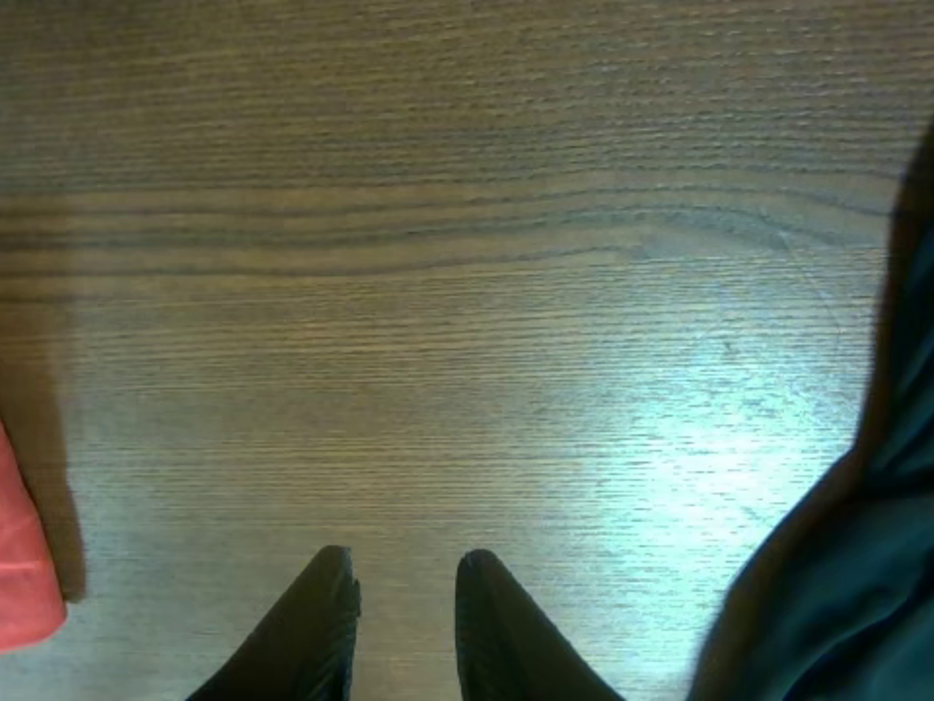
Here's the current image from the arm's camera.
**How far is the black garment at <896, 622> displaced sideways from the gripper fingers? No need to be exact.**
right by 0.18 metres

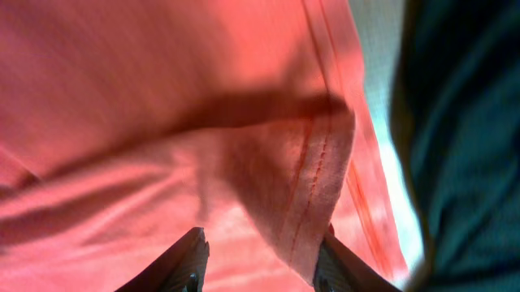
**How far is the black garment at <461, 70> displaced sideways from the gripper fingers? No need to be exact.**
right by 0.07 metres

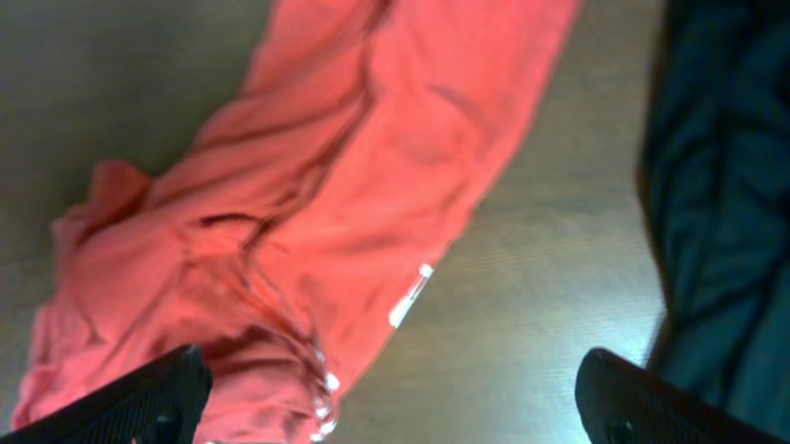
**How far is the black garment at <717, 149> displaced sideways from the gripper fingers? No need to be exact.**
right by 0.21 metres

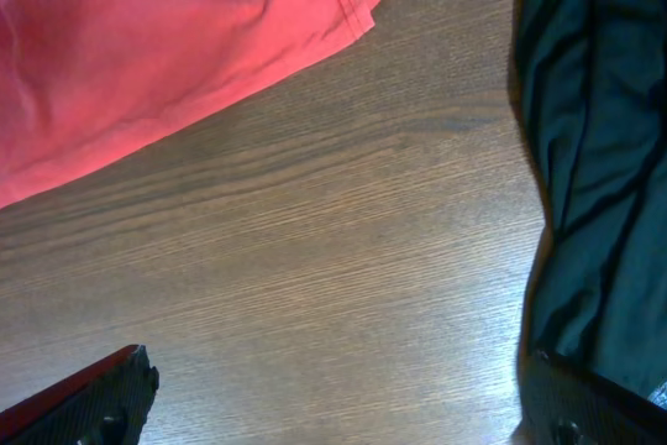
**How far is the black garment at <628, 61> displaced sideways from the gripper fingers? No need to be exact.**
right by 0.17 metres

